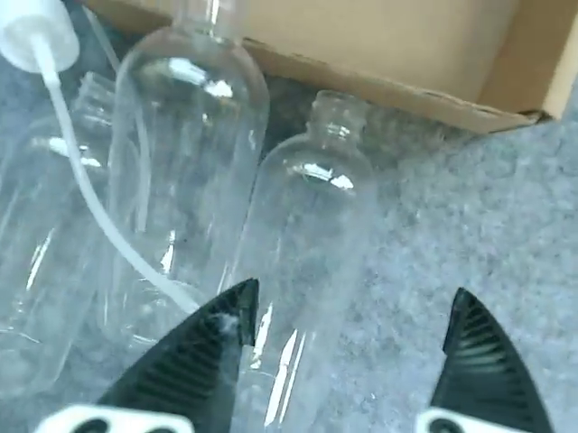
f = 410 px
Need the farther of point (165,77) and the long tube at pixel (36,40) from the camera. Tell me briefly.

Probably the long tube at pixel (36,40).

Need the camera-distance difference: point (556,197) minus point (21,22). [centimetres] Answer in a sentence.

My estimate is 2.6 centimetres.

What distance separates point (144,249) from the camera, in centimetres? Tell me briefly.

Somewhere near 16.0 centimetres.

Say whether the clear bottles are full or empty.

Empty

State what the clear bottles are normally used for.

Holding liquids

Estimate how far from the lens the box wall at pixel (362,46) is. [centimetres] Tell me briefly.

Estimated at 15.2 centimetres.

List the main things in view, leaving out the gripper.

Clear bottles, a white cap with a thin tube, a cardboard box

